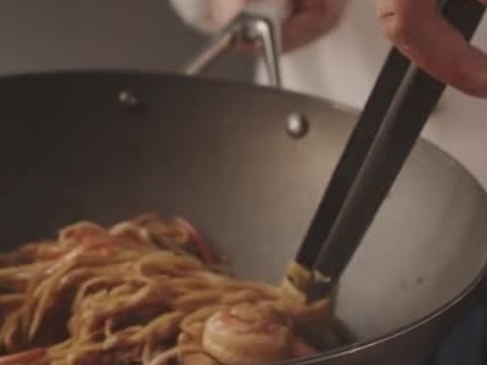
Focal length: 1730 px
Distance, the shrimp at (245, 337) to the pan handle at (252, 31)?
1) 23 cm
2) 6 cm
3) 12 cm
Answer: 1) 23 cm
